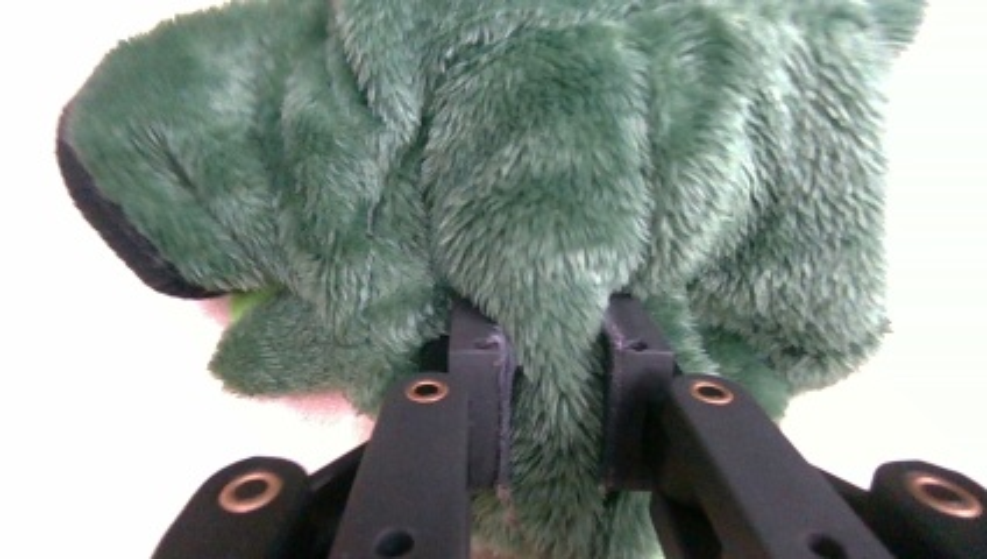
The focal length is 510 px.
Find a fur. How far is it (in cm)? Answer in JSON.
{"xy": [548, 210], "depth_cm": 8.2}
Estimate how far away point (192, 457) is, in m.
0.11
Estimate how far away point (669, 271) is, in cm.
8.7
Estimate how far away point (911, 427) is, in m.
0.14
